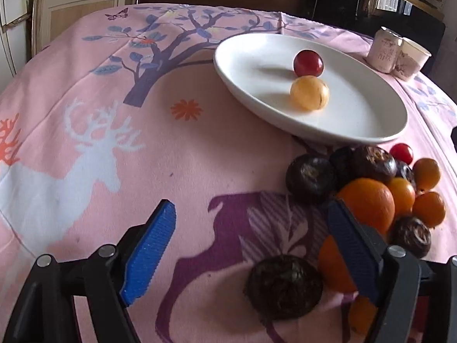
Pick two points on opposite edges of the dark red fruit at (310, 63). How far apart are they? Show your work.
Actual size ≈ 4.1 cm
Opposite edges: (292, 63), (323, 63)
Size in pixels = 323 - 292 = 31 px
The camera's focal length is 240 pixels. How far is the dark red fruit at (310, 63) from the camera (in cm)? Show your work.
Depth = focal length * actual size / size in pixels = 240 * 4.1 / 31 = 31.7 cm
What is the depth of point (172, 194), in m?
0.167
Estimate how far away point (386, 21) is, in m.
1.063
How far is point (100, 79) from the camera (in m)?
0.247
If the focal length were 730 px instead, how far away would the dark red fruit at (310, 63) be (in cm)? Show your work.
Depth = focal length * actual size / size in pixels = 730 * 4.1 / 31 = 96.5 cm
